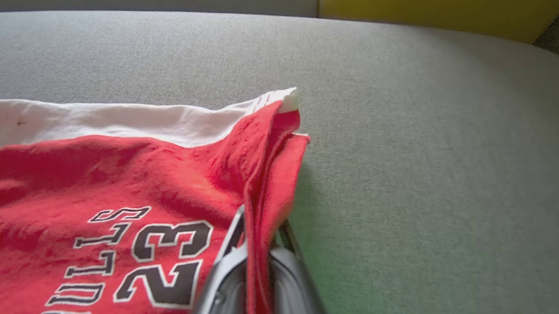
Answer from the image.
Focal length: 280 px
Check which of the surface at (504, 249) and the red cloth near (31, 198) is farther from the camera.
surface at (504, 249)
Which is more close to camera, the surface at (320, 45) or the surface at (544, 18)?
surface at (320, 45)
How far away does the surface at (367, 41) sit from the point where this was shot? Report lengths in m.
0.294
